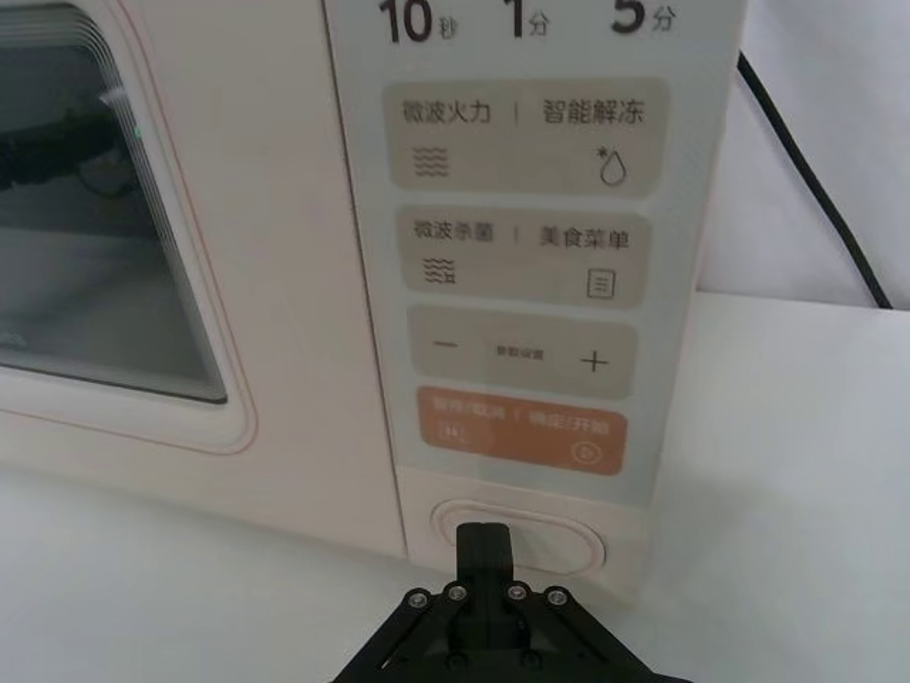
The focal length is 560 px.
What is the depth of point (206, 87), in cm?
13.1
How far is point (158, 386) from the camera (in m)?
0.21
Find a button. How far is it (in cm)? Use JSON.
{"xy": [485, 347], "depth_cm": 14.6}
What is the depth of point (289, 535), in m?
0.24
